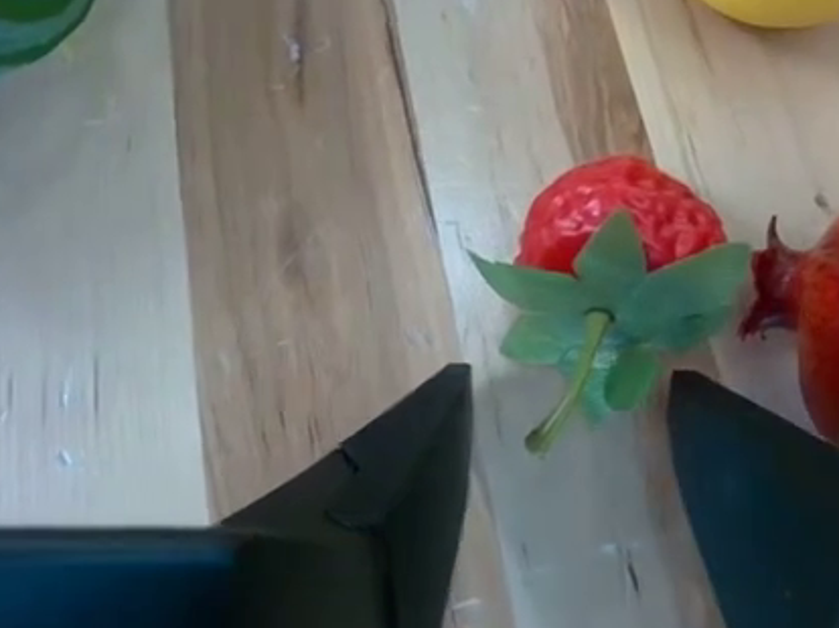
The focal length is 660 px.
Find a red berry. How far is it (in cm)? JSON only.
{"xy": [619, 181], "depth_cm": 9.2}
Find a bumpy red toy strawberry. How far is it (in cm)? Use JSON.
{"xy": [623, 278], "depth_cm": 8.8}
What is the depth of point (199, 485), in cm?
10.4
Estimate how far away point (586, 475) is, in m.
0.109
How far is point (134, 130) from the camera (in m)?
0.120
